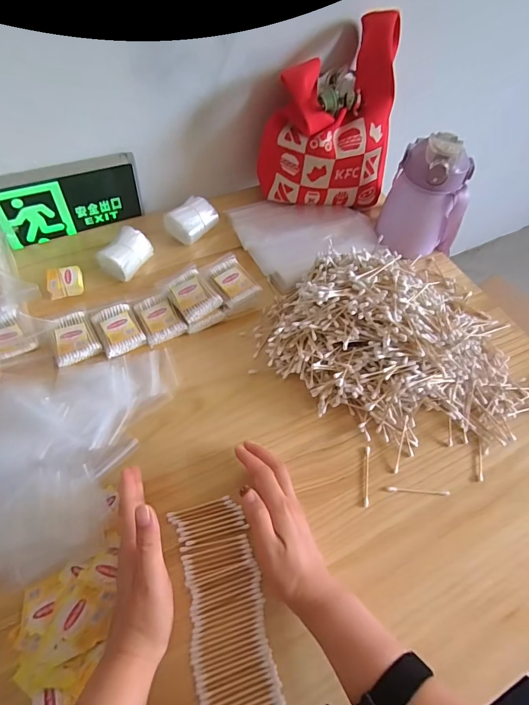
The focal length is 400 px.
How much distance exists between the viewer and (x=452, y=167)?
1.845 ft

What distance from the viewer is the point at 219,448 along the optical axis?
493 mm

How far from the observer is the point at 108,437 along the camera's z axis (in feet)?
1.567

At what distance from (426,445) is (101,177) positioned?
0.615 meters

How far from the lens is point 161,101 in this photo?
614 mm

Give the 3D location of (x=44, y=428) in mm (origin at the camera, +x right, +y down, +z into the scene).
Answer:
(-259, 89, 467)

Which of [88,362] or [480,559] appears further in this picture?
[88,362]

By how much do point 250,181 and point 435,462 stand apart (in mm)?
564

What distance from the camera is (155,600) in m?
0.318

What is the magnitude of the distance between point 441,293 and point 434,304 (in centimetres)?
9.7

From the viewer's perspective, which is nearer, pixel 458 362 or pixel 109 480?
pixel 109 480

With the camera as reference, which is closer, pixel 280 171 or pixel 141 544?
pixel 141 544

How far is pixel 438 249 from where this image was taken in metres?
0.702

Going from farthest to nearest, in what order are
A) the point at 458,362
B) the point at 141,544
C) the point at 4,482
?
1. the point at 458,362
2. the point at 4,482
3. the point at 141,544

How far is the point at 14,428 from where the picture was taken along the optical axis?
459mm

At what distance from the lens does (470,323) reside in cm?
59.3

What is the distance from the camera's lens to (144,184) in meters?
0.686

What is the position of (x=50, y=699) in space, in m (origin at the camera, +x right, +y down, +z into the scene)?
(-0.191, 0.309, 0.353)

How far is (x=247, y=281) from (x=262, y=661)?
17.55 inches

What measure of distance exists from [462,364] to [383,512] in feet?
0.691

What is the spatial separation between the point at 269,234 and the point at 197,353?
0.253m

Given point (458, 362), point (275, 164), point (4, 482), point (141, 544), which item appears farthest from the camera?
point (275, 164)

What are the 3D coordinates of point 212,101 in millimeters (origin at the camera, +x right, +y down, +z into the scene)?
(-83, -399, 635)
